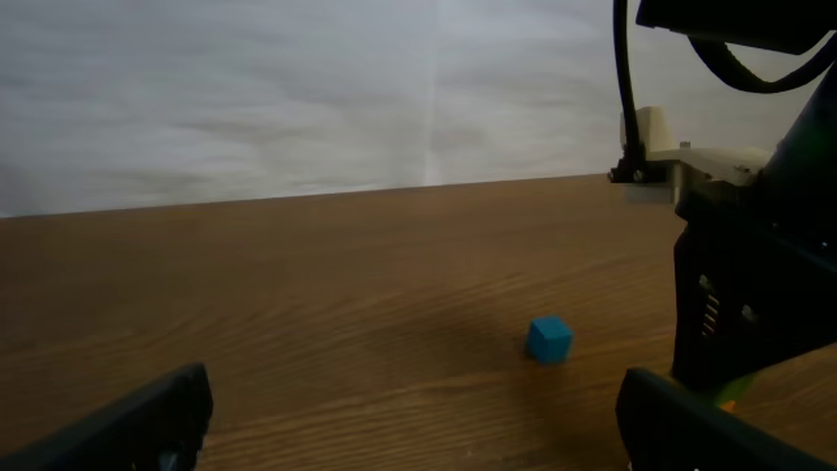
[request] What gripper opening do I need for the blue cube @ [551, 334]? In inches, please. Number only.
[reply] 1.4
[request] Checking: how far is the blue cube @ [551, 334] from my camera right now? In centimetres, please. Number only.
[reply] 35.5
